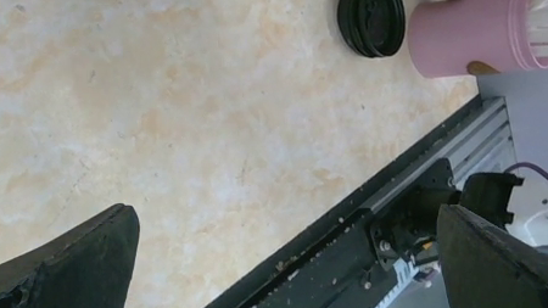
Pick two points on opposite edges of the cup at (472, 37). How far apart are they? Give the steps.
Real size: about 15.3 cm
Edges: (410, 49), (526, 27)
Size in pixels = sqrt((526 - 410)^2 + (49 - 27)^2) = 118 px
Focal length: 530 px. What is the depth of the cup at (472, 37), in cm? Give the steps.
Distance from the camera = focal length * real size / size in pixels = 530 * 15.3 / 118 = 68.7 cm
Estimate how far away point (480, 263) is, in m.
0.114
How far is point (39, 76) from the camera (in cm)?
38.7
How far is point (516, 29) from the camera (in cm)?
59.8
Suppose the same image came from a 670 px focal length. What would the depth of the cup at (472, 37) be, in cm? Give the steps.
Distance from the camera = focal length * real size / size in pixels = 670 * 15.3 / 118 = 86.9 cm
